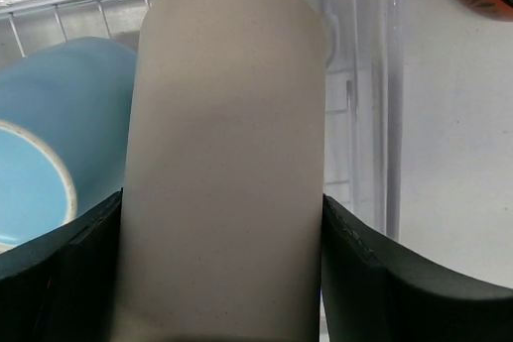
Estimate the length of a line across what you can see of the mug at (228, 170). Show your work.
True size ~ 6.2 cm
Edges: (127, 162), (322, 178)
Size in the image = sqrt((322 - 127)**2 + (178 - 162)**2) = 196 px
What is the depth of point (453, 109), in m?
0.28
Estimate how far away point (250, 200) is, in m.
0.11
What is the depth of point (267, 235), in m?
0.11
